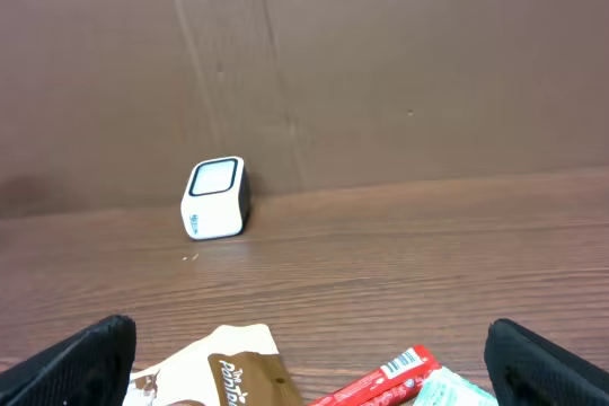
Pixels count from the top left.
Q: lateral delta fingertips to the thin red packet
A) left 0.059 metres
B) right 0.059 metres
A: B)
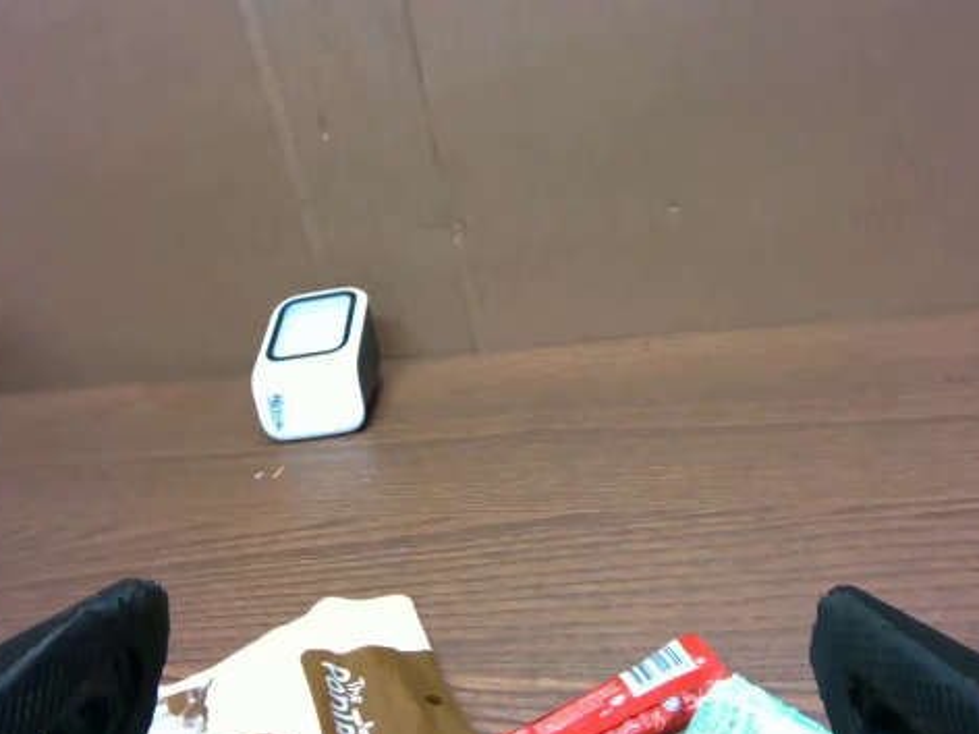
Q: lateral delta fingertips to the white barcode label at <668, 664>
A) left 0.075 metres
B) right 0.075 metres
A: B)
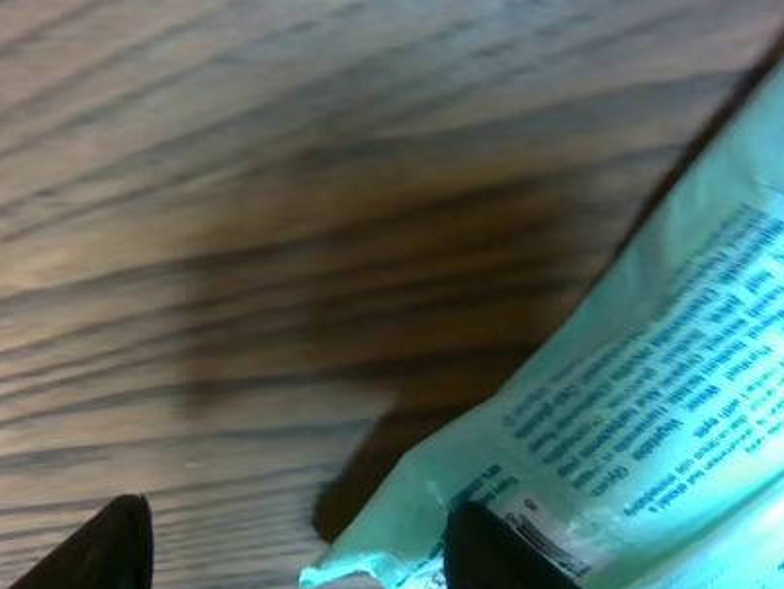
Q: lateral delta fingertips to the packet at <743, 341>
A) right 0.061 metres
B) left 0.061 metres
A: A)
